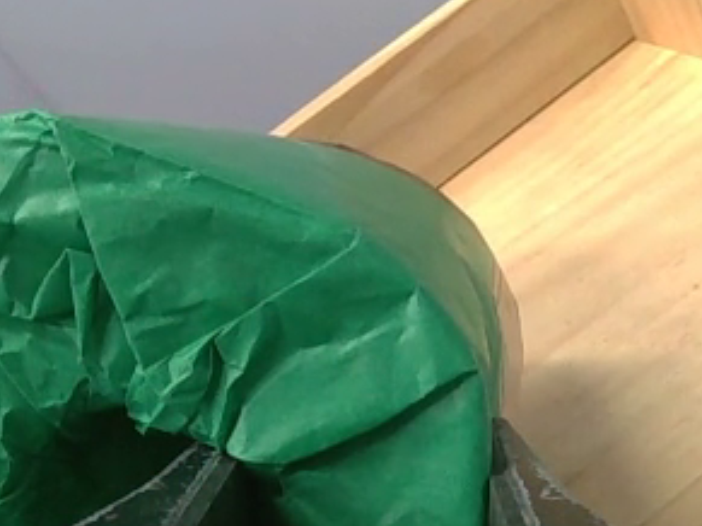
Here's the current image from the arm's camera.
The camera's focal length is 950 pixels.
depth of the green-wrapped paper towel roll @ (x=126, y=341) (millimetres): 119
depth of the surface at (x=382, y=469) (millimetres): 118
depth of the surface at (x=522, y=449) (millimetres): 123
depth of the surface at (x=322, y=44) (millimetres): 441
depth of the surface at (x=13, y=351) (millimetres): 122
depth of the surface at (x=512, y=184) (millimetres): 329
